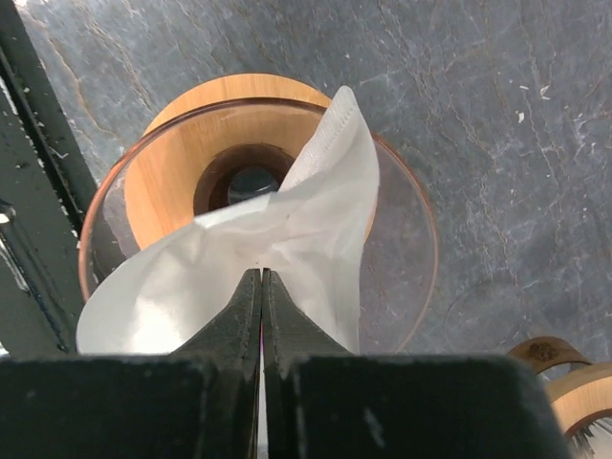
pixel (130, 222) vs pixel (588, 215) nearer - Pixel (130, 222).
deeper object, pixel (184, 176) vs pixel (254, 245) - Pixel (184, 176).
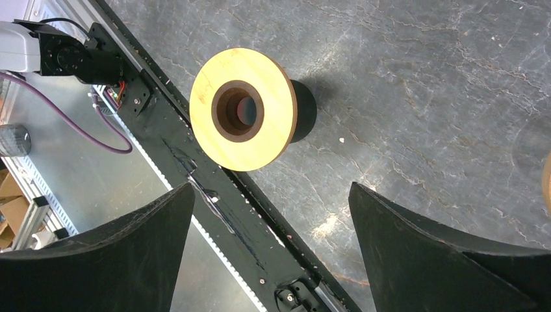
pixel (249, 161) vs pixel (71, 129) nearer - Pixel (249, 161).
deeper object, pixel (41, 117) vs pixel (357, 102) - Pixel (41, 117).
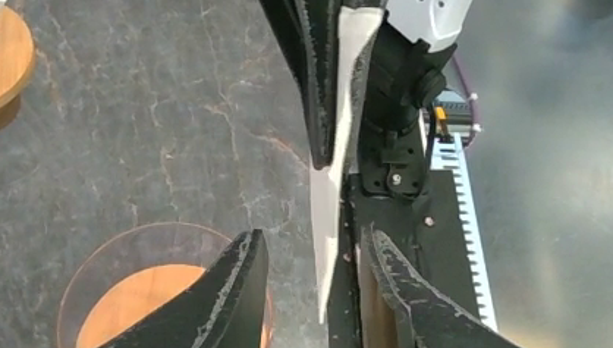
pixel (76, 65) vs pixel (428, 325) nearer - Pixel (428, 325).
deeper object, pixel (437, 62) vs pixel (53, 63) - Pixel (53, 63).
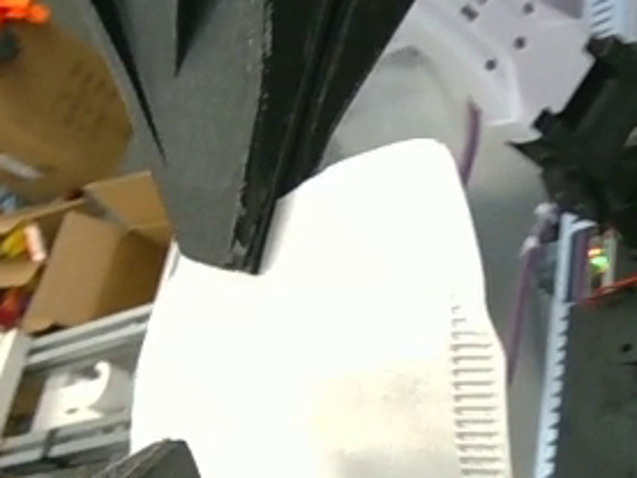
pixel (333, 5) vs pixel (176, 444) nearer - Pixel (176, 444).
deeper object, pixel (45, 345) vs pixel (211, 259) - Pixel (45, 345).
